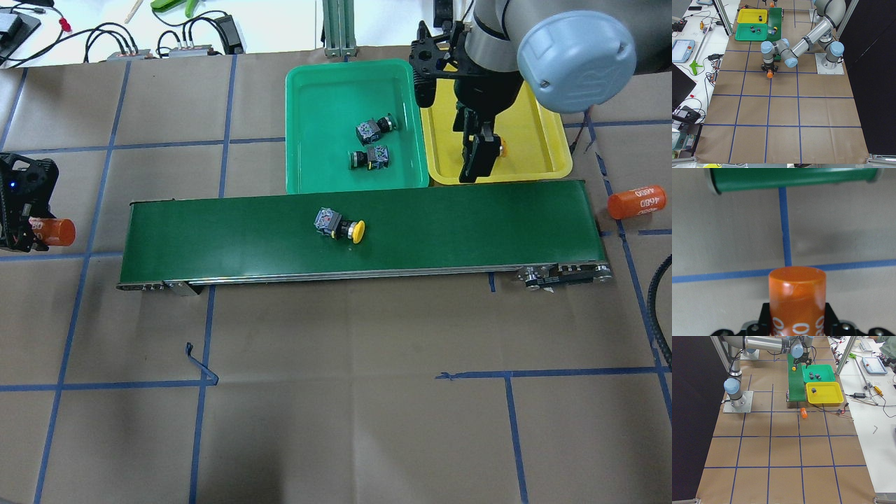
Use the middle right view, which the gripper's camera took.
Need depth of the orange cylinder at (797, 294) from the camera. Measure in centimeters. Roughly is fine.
13cm
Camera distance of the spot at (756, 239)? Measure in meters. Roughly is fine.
0.22m
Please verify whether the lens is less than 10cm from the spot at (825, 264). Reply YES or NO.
NO
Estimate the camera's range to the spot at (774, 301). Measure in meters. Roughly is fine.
0.13m
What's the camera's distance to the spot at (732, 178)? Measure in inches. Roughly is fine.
6in
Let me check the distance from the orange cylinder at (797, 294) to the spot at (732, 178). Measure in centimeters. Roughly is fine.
11cm
